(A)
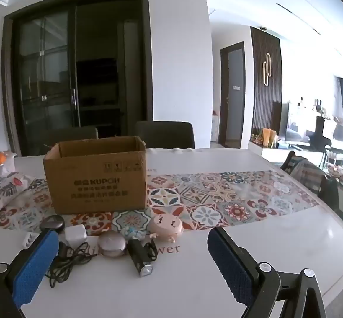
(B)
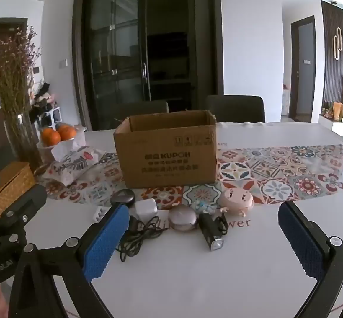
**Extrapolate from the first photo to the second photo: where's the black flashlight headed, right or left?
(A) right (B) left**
(A) right

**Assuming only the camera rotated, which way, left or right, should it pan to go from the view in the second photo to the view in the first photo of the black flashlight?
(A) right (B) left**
(A) right

